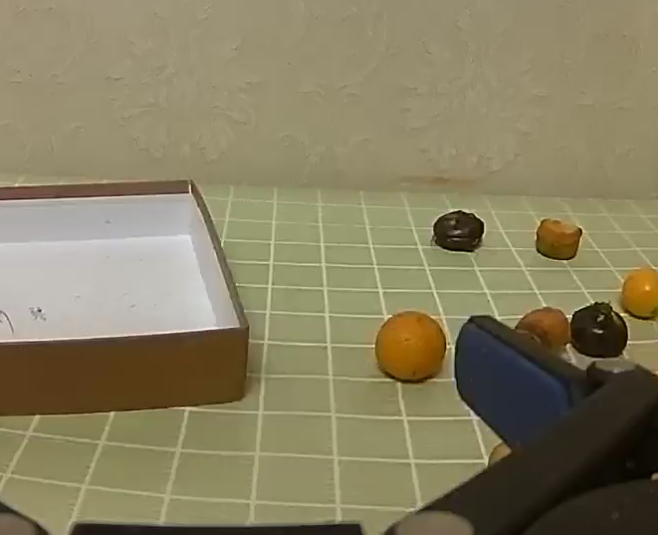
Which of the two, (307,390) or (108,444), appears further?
(307,390)

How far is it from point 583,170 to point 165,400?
0.50 m

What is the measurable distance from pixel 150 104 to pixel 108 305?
10.05 inches

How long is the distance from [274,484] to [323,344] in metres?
0.13

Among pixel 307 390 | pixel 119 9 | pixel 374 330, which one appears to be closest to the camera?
pixel 307 390

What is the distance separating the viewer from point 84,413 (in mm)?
368

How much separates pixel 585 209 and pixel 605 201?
0.03 metres

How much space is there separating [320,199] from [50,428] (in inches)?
13.84

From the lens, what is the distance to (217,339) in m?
0.37

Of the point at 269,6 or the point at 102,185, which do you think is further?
the point at 269,6

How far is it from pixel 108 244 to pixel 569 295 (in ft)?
1.12

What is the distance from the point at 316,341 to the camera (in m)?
0.46

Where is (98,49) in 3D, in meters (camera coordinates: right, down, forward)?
(-0.206, -0.193, 0.623)

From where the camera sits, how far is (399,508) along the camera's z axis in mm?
330

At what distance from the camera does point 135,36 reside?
2.036ft

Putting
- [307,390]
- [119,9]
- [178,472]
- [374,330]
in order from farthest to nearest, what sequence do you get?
[119,9], [374,330], [307,390], [178,472]

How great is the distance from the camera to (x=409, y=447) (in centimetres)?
37.0

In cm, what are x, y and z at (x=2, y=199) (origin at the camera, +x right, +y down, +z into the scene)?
(-23.9, -4.5, 50.8)

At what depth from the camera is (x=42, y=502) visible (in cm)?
30.5

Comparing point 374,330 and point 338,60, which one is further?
point 338,60

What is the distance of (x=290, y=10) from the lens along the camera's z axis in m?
0.62

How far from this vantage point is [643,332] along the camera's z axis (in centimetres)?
47.9

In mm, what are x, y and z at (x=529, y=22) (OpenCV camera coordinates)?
(188, -216, 637)
